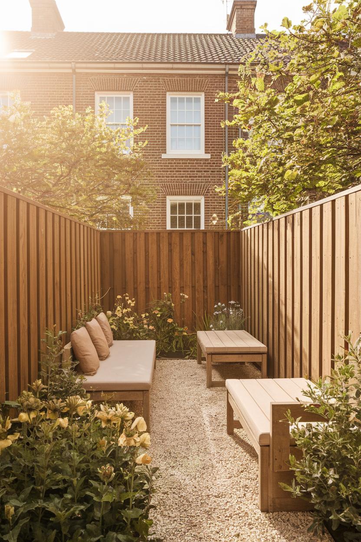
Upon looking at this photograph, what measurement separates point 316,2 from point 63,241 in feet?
10.7

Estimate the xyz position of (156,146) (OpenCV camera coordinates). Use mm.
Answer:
(-695, -3600, 11938)

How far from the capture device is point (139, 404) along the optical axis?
179 inches

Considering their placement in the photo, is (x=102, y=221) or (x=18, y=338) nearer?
(x=18, y=338)

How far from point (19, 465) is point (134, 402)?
2.77 m

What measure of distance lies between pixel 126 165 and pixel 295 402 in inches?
266

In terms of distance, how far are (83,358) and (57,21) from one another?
1577cm

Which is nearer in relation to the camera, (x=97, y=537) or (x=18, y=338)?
(x=97, y=537)

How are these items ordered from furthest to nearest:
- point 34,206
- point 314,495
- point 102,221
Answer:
point 102,221
point 34,206
point 314,495

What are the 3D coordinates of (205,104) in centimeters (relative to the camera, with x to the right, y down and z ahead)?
(71, -487, 1206)

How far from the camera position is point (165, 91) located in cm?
1198

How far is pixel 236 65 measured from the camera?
12.0 m

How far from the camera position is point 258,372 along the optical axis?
5754 mm

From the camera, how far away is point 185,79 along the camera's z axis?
12.0 m

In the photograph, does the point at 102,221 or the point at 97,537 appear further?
the point at 102,221

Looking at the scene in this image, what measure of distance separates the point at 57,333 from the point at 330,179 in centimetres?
320

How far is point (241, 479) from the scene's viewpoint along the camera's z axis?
289cm

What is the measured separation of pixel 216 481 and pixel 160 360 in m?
3.86

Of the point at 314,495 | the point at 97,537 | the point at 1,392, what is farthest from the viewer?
the point at 1,392

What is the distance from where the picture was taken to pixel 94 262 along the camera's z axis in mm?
6328

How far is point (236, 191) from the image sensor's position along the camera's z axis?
516cm

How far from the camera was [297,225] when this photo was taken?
3969 millimetres

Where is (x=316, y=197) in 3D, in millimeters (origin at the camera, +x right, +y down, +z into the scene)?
(1611, -874, 4914)
